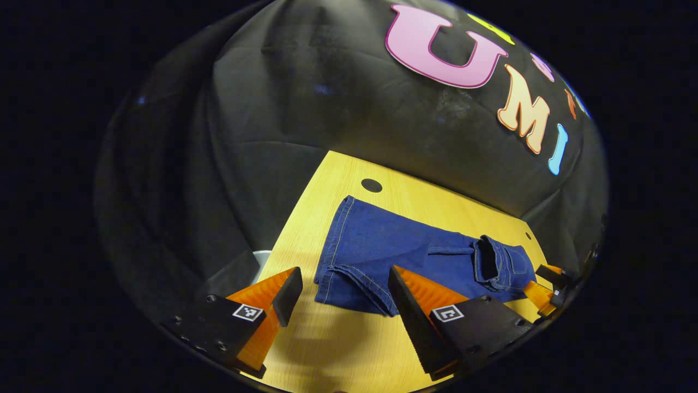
Estimate the distance from the camera to the spot at (319, 131).
19 inches
Checking: how far is the spot at (479, 206) from my camera right now?
20 inches
I want to know how far the spot at (362, 220) is from the camera.
13 inches
What depth would a depth sensor at the camera report for the spot at (379, 281)?
8 inches
the depth at the spot at (228, 149)?
19 inches
What depth would a depth sensor at the camera report for the spot at (410, 114)?
15 inches
